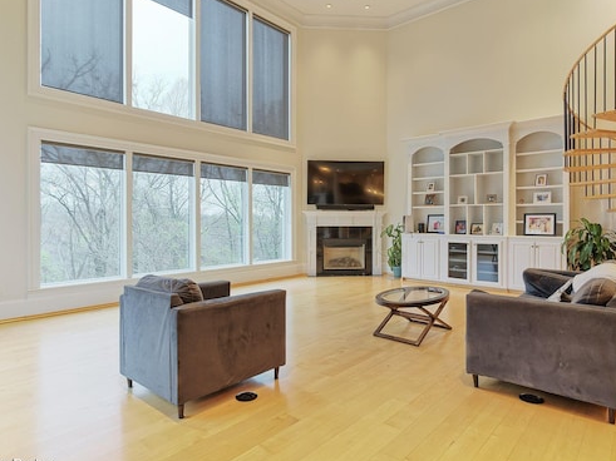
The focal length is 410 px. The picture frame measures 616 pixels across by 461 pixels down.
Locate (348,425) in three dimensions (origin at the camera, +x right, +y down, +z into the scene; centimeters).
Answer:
(24, 114, 244)

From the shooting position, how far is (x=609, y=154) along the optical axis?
5.95 metres

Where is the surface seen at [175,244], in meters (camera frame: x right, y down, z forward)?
(-2.11, 0.22, 6.61)

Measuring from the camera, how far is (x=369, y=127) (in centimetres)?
875

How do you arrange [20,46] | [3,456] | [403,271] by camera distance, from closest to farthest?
[3,456] → [20,46] → [403,271]

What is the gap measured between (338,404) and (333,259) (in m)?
5.90

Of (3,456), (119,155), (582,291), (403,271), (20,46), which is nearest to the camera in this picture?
(3,456)

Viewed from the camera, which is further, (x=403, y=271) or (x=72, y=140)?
(x=403, y=271)

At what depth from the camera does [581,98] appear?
246 inches

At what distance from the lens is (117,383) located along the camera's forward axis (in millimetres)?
3071

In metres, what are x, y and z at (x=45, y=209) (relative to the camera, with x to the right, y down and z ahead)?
(-3.27, -0.26, 5.22)

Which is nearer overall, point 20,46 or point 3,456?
point 3,456

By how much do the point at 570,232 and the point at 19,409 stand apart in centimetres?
654

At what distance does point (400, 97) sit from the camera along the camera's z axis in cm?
856

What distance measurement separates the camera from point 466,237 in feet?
23.2

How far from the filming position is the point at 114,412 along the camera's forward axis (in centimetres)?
263

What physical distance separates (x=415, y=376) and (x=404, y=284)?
172 inches

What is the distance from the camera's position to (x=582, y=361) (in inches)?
98.1

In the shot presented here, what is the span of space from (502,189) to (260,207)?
173 inches

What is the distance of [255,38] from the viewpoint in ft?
25.7

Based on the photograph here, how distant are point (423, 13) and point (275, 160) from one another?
166 inches

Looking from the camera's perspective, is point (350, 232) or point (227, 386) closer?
point (227, 386)

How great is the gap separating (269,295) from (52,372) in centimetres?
186
